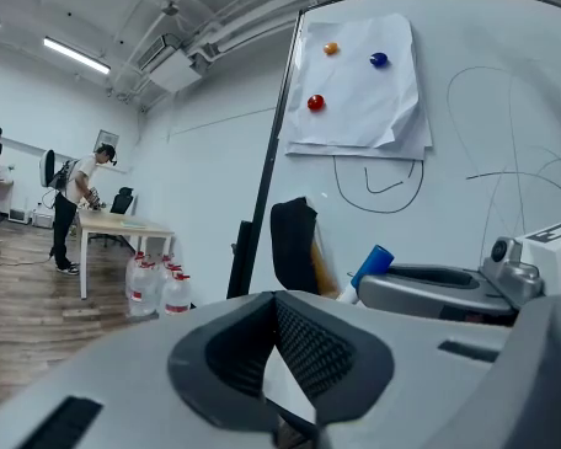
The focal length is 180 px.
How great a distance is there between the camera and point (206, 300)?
166.5 cm

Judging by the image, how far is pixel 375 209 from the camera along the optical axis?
8.91 inches

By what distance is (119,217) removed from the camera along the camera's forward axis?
2.04 m

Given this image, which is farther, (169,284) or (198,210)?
(198,210)

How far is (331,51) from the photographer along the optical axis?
25.9cm

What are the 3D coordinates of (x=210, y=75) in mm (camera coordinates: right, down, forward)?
(-985, -2119, 2042)

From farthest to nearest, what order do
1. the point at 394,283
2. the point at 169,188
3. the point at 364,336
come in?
1. the point at 169,188
2. the point at 394,283
3. the point at 364,336

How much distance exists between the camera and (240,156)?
1588 mm

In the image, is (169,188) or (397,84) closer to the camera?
(397,84)

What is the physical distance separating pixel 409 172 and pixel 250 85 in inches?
80.52

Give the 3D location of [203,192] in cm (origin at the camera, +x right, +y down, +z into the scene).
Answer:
(-80.3, -32.5, 181.5)

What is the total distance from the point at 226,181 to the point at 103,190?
3.45m

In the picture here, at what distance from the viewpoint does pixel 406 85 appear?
194mm

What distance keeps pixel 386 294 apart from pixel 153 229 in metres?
2.42

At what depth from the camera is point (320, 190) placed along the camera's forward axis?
10.46 inches

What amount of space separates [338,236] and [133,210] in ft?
12.60

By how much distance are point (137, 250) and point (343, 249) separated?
3.19 meters

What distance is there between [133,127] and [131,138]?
263mm

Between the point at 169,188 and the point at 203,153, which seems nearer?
the point at 203,153

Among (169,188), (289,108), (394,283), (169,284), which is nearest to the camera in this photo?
(394,283)

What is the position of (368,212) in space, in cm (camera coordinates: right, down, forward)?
(11.5, -1.4, 23.1)

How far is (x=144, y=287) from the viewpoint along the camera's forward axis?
4.729ft

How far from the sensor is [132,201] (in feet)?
9.54
